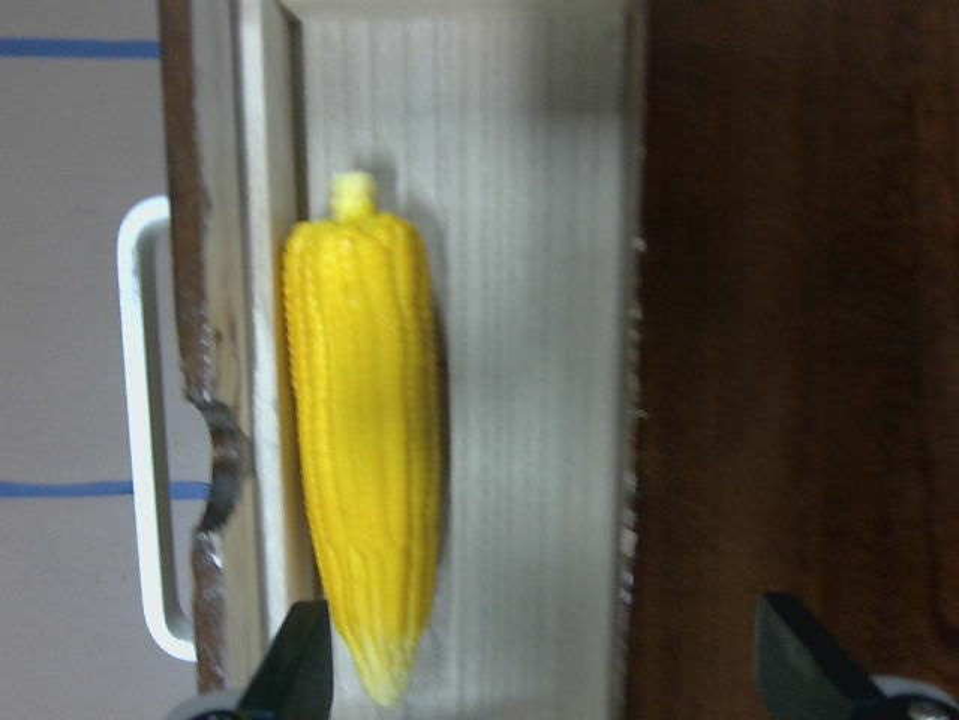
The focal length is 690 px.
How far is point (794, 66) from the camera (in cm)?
18.2
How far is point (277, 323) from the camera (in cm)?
23.5
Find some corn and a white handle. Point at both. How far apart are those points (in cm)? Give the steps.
Corn: at (357, 293), depth ~ 23.1 cm
White handle: at (144, 224), depth ~ 23.4 cm
Difference in the image plane ~ 7.6 cm
Depth difference = 23.4 - 23.1 = 0.3 cm
Straight-line distance = sqrt(difference in the image plane**2 + depth difference**2) = sqrt(7.6**2 + 0.3**2) = 7.6 cm
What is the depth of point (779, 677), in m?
0.133
